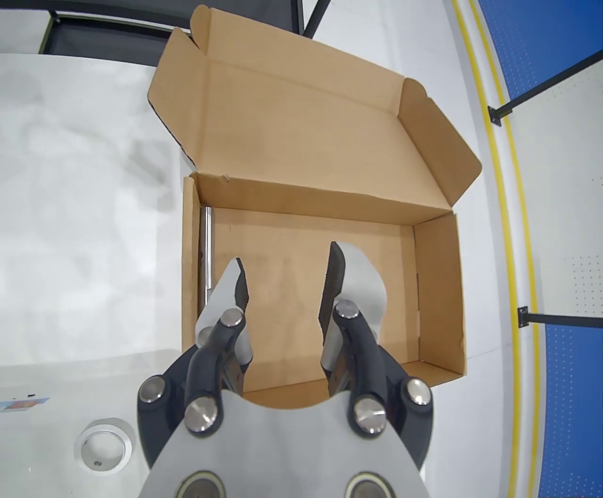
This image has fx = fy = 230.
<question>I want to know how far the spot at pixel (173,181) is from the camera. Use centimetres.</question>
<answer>24.5 centimetres.</answer>
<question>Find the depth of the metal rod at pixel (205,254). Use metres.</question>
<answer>0.235 metres.</answer>
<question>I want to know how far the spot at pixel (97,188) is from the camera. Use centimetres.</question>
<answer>21.7 centimetres.</answer>
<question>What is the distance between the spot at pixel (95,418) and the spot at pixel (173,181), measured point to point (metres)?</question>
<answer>0.239 metres.</answer>
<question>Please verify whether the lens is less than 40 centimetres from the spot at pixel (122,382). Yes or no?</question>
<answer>Yes.</answer>
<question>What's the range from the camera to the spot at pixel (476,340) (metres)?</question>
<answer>1.280 metres.</answer>
